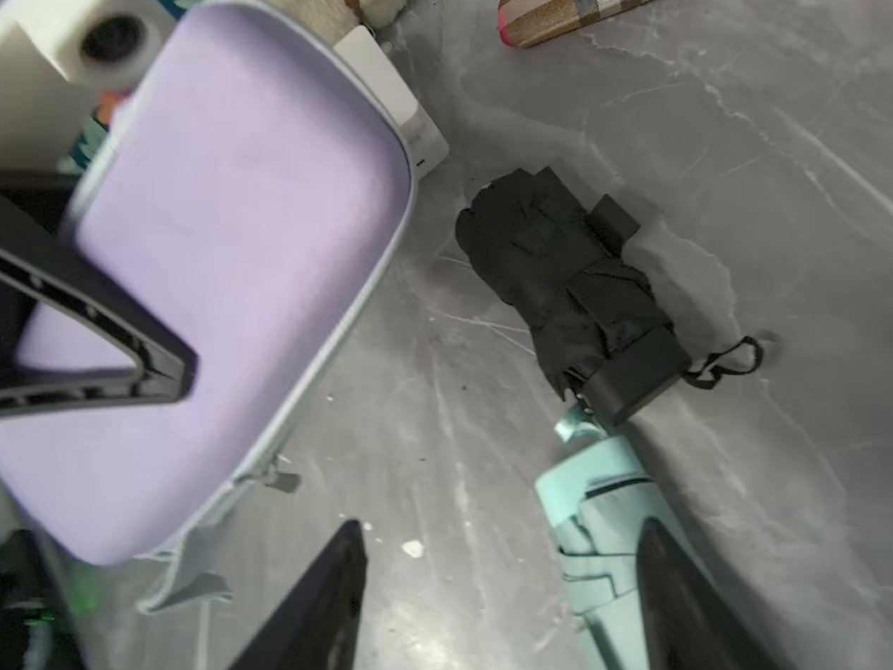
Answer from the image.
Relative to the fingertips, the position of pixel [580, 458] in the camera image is higher.
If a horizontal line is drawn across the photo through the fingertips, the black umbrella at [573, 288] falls above it.
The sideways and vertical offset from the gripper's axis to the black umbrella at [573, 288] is 47mm to the right and 38mm down.
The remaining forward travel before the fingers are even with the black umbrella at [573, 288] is 174mm.
